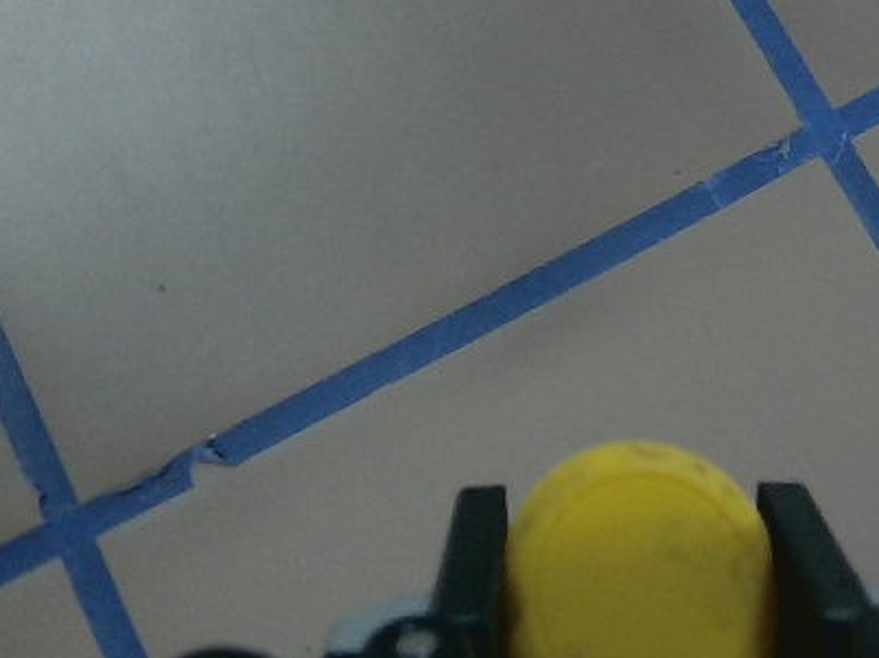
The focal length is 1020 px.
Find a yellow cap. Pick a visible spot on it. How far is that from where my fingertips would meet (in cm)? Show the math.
Where the fingertips would meet: at (630, 549), depth ~ 16.0 cm
Yellow cap: at (641, 578), depth ~ 13.9 cm
Forward = object depth - fingertip depth = 13.9 - 16.0 = -2.1 cm
Right of the fingertips ~ 0.0 cm
Down from the fingertips ~ -0.4 cm
Total distance = sqrt(forward**2 + right**2 + down**2) = sqrt((-2.1)**2 + 0.0**2 + (-0.4)**2) = 2.1 cm
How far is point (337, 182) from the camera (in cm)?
29.6
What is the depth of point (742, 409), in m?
0.287
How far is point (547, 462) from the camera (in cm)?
28.2
